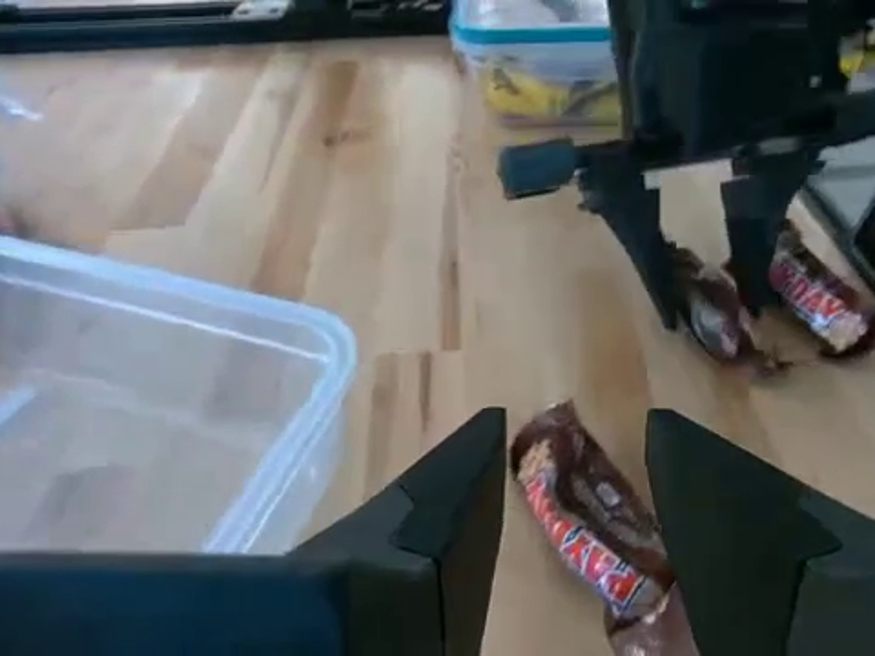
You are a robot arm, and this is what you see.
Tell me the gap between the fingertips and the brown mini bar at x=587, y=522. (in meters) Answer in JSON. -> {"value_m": 0.109}
